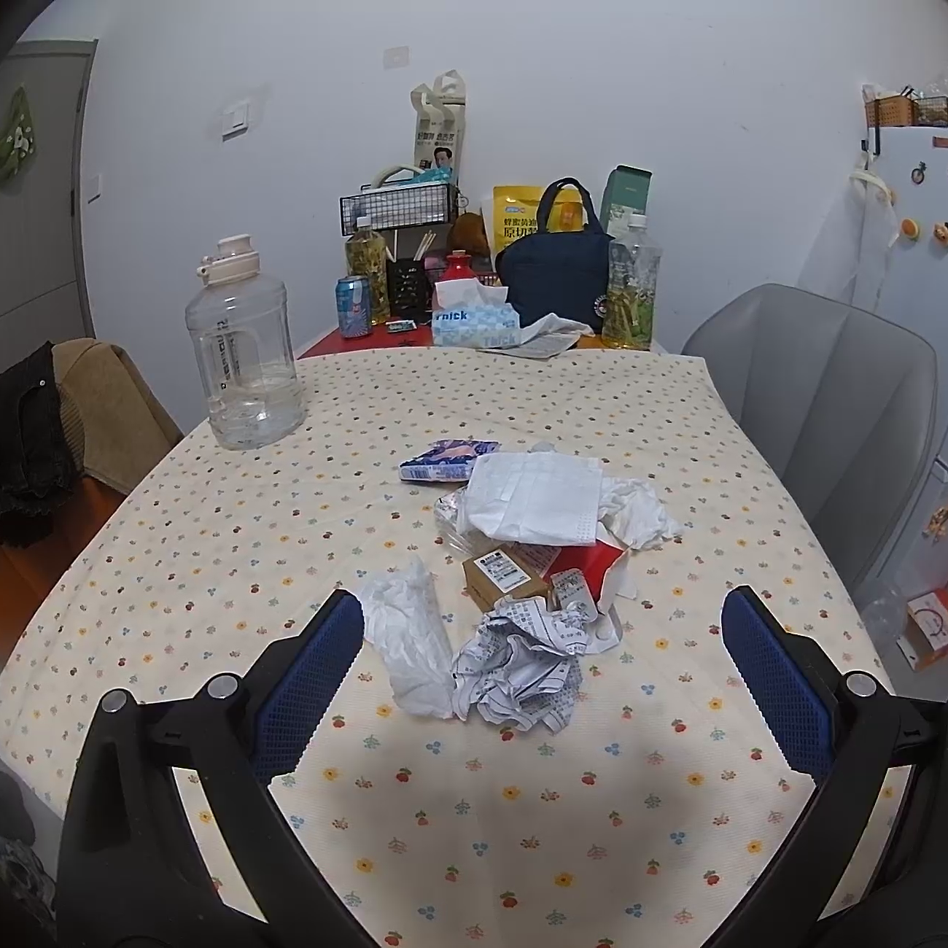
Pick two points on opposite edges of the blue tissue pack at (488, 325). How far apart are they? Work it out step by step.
True size ≈ 13.8 cm
Endpoints: (432, 325), (519, 325)
Size in the image = 519 - 432 = 87 px
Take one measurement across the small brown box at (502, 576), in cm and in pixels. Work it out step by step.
True size ≈ 4.1 cm
Endpoints: (466, 585), (532, 570)
Size in the image = sqrt((532 - 466)^2 + (585 - 570)^2) = 68 px
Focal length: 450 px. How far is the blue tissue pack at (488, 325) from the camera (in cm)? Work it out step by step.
Distance = focal length * true size / size in the image = 450 * 13.8 / 87 = 71.4 cm
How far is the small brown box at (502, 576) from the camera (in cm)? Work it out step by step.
Distance = focal length * true size / size in the image = 450 * 4.1 / 68 = 27.1 cm
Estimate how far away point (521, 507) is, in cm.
27.2
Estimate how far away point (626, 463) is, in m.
0.422
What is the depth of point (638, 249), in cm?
65.0
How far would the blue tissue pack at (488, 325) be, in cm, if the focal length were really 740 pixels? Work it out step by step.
Distance = focal length * true size / size in the image = 740 * 13.8 / 87 = 117.4 cm
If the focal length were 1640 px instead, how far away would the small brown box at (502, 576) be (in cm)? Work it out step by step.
Distance = focal length * true size / size in the image = 1640 * 4.1 / 68 = 98.9 cm
